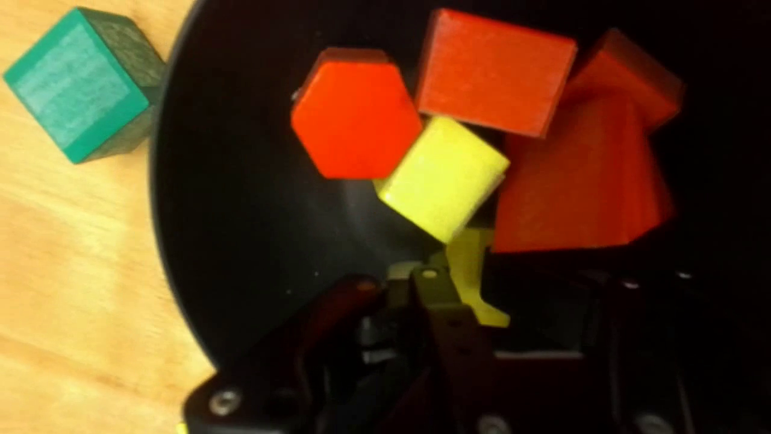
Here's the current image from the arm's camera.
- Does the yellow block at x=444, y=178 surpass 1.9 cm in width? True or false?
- True.
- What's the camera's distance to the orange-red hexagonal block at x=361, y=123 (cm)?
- Close to 12.8 cm.
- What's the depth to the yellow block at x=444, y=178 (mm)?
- It's roughly 137 mm from the lens.
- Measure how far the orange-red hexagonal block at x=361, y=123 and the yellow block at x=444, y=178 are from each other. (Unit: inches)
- Looks like 1.2 in.
